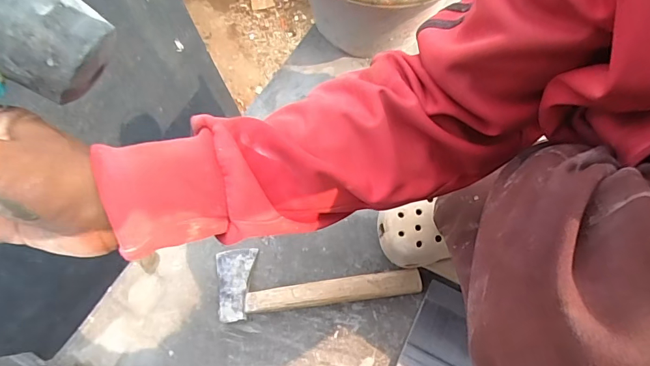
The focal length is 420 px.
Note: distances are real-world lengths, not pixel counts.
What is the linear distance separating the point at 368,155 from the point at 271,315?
1.123 feet

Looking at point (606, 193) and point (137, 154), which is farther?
point (137, 154)

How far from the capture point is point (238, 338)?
54.3 centimetres

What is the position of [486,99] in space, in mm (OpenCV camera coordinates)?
(104, -53, 269)

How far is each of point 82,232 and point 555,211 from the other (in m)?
0.243

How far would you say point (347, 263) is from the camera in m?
0.567

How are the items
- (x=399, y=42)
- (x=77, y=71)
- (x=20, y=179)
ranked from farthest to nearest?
(x=399, y=42) → (x=77, y=71) → (x=20, y=179)

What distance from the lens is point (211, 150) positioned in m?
0.254

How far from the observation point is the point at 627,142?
222 millimetres

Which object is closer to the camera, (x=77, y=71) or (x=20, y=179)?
(x=20, y=179)

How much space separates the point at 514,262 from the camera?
18.1cm

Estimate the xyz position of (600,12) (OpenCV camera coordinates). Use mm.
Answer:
(129, -80, 197)

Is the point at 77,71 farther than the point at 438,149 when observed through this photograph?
No

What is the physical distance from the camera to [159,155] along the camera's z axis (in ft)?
0.810

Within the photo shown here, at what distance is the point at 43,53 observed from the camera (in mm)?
226

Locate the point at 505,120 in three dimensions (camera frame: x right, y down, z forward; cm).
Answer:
(11.8, -4.1, 27.5)

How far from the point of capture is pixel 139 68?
184.0cm

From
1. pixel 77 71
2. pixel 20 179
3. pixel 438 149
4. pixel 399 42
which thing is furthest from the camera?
pixel 399 42

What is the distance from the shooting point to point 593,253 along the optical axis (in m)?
0.158

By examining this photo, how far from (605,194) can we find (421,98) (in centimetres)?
13.9

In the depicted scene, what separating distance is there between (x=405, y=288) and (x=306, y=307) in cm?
13.1

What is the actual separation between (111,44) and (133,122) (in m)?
1.949

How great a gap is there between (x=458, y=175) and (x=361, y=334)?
0.990 feet
